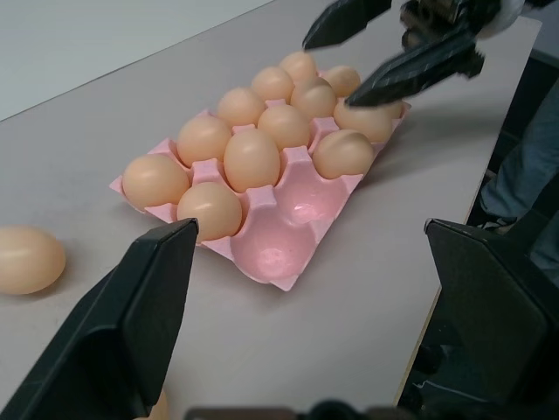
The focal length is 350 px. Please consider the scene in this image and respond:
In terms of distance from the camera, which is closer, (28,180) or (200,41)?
(28,180)

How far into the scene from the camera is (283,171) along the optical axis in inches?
9.36

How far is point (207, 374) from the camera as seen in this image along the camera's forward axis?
17.3 centimetres

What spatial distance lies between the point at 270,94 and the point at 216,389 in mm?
220

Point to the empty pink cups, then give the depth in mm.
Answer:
(288, 227), 215 mm

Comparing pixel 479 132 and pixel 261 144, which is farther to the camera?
pixel 479 132

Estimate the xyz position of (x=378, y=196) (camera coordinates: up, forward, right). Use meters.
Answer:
(0.011, 0.264, 0.076)

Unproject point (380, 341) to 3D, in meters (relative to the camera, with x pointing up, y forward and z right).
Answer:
(-0.072, 0.189, 0.056)

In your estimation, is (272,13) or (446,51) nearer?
(446,51)

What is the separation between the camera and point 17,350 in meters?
0.174

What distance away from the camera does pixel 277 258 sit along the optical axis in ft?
0.699

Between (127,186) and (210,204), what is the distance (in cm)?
5.5

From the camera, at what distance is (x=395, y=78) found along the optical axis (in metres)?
0.190

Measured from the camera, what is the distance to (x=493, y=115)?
0.349 meters

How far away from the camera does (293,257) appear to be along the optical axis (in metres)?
0.208

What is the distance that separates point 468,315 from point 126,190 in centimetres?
19.3

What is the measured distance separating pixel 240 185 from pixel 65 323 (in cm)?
16.8

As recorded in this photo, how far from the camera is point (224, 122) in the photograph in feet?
0.809
